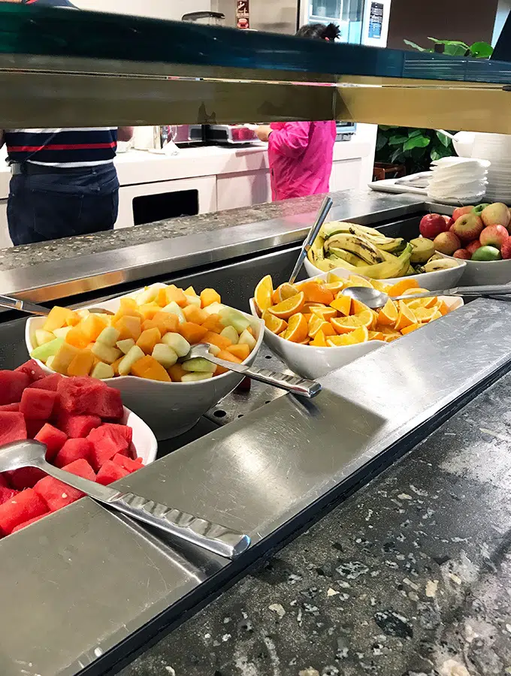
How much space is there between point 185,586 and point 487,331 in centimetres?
60

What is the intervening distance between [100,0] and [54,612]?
3607 mm

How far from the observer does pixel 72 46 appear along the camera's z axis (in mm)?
353

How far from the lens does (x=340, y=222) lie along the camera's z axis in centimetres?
131

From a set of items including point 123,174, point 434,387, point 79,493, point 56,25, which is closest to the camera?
point 56,25

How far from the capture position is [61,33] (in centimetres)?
34

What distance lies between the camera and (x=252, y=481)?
51 centimetres

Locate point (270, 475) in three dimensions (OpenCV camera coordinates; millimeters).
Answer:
(14, 126, 517)

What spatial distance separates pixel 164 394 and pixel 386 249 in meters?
0.70

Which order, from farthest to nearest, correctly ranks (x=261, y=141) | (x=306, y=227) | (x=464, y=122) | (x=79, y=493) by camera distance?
(x=261, y=141), (x=306, y=227), (x=464, y=122), (x=79, y=493)

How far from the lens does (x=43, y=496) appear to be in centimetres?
54

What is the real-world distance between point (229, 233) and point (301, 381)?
0.70 metres

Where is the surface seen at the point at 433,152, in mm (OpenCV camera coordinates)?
(1371, -1434, 4355)

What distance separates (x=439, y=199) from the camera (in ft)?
5.63

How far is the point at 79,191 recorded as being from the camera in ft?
7.39

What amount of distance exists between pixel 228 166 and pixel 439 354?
121 inches

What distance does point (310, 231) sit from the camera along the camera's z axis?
128cm

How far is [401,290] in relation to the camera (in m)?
1.09

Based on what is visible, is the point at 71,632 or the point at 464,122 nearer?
the point at 71,632

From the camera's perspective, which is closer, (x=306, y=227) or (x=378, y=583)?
(x=378, y=583)

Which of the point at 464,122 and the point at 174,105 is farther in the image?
the point at 464,122

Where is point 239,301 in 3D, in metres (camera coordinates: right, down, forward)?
(-0.04, -0.08, 1.23)

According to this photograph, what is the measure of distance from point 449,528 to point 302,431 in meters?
0.17
